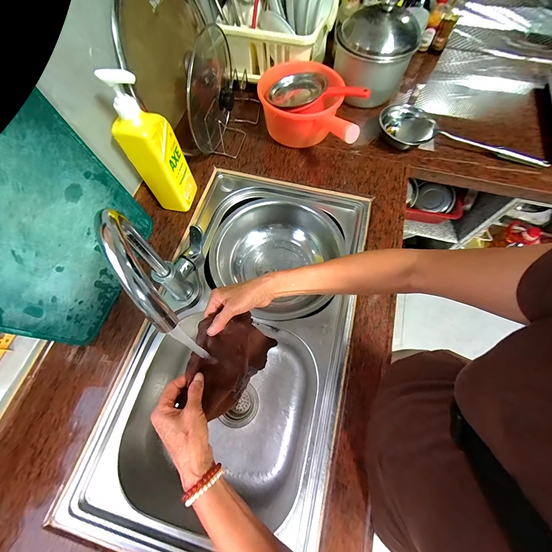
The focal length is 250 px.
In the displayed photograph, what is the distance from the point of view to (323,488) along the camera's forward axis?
417mm

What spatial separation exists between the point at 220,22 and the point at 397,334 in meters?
1.43

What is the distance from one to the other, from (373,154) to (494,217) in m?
0.52

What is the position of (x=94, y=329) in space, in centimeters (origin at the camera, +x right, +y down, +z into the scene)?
(-36.4, 10.6, 50.0)

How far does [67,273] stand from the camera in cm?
42.2

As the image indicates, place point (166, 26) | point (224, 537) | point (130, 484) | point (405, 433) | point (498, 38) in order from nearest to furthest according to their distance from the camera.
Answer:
point (224, 537) → point (405, 433) → point (130, 484) → point (166, 26) → point (498, 38)

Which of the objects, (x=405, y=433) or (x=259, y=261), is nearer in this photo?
(x=405, y=433)

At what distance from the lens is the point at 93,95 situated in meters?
0.42

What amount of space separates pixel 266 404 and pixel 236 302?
1.374 ft

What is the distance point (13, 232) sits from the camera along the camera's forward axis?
33.7cm

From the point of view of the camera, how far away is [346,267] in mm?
350

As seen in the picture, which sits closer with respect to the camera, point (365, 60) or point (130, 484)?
point (130, 484)

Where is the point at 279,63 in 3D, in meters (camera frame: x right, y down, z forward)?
(0.009, -0.573, 0.673)

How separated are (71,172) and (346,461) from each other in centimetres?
65.0

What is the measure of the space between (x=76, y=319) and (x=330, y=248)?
0.56 m

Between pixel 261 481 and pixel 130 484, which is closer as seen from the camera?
pixel 130 484

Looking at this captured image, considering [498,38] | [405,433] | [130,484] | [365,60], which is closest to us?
[405,433]

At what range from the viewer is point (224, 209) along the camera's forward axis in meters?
0.64

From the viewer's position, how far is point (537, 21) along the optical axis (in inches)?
32.93

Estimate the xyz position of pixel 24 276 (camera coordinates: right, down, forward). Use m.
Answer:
(-0.364, 0.000, 0.361)

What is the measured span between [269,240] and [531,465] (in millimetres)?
636

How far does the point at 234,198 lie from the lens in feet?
2.14

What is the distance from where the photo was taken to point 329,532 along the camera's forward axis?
0.39 metres
